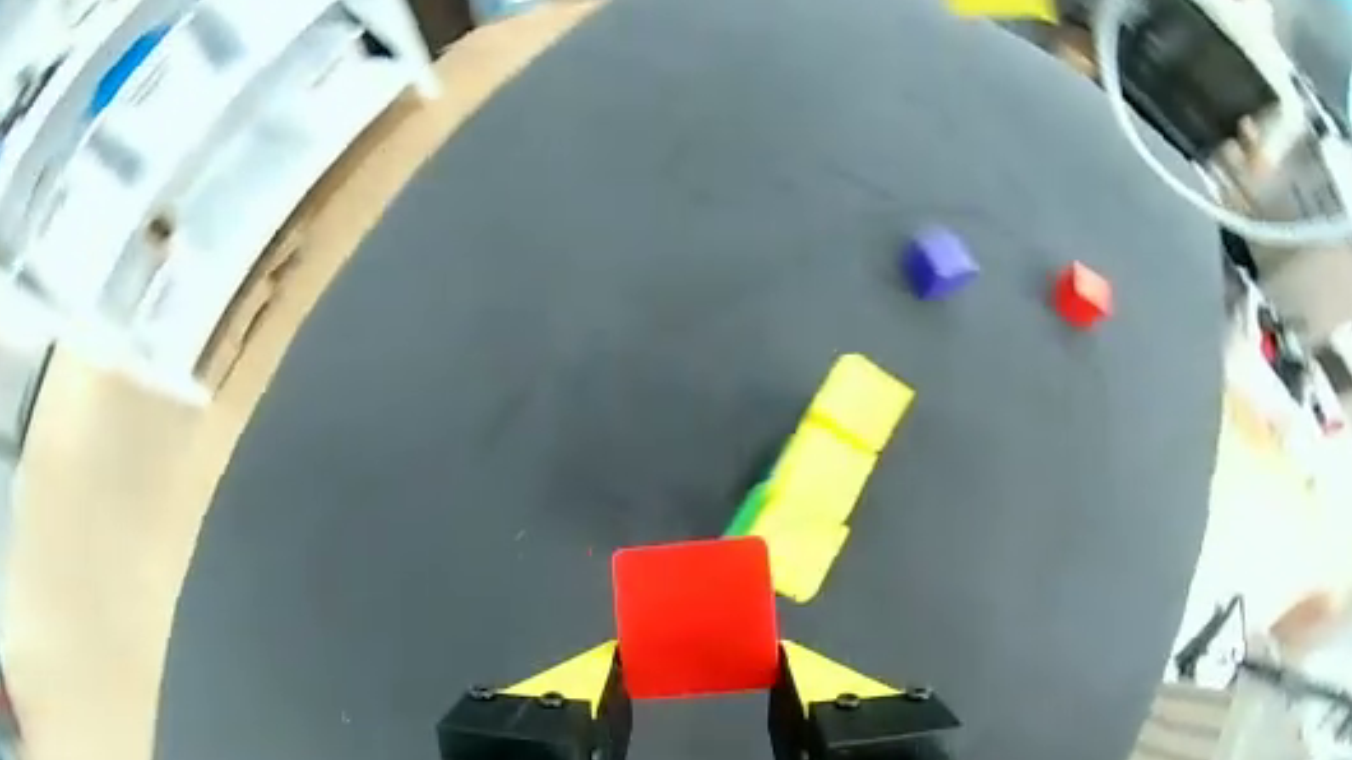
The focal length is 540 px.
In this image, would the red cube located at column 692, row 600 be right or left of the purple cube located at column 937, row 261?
left
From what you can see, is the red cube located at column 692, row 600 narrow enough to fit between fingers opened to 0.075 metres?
yes
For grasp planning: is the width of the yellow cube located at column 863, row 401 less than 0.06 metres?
yes
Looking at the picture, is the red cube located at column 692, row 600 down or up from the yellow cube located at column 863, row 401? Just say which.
down
